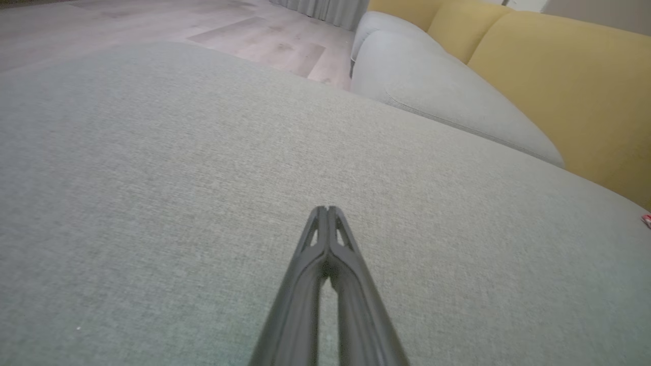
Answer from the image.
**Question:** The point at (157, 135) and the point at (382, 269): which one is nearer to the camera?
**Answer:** point at (382, 269)

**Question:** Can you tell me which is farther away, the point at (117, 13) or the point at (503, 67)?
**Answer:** point at (117, 13)

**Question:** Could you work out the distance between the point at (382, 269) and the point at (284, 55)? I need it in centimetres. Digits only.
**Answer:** 181.9

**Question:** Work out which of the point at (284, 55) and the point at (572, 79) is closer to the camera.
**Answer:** point at (572, 79)

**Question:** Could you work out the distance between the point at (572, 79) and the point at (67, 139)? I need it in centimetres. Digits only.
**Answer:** 116.7

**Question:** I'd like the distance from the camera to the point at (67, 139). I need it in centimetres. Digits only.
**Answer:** 17.5

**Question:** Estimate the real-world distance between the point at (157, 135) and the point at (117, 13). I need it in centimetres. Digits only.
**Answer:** 192.9

